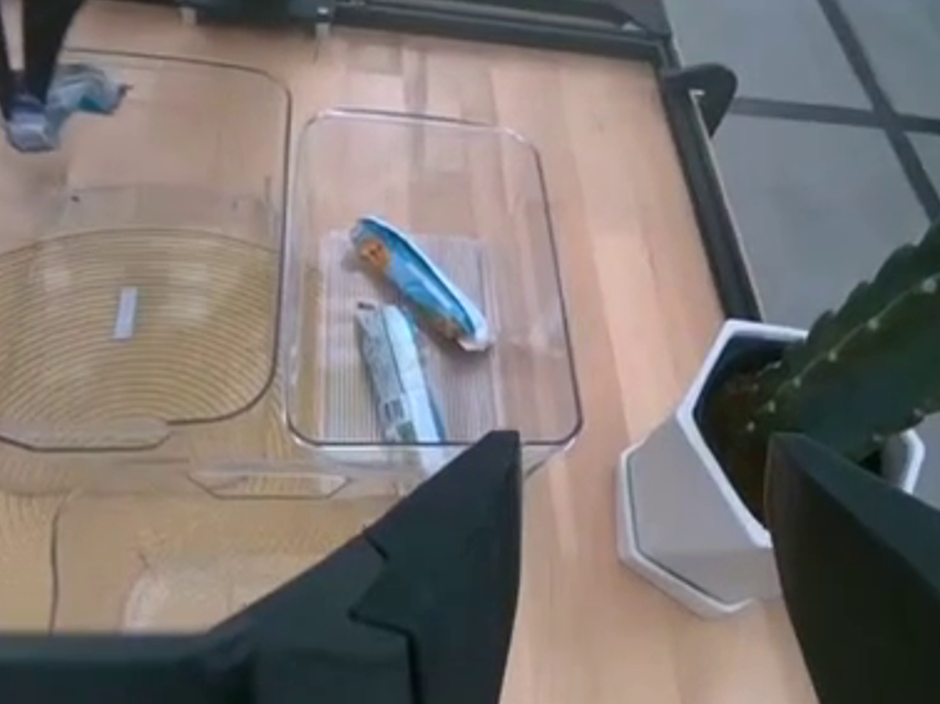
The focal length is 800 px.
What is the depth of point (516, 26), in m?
0.74
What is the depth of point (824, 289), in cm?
191.3
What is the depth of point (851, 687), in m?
0.08
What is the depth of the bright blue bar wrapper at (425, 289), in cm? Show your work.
True span ~ 12.6 cm
Endpoints: (359, 223), (484, 348)
Span in the image = sqrt((484 - 359)**2 + (348 - 223)**2) = 177 px
Depth = focal length * true span / span in the image = 800 * 12.6 / 177 = 56.9 cm
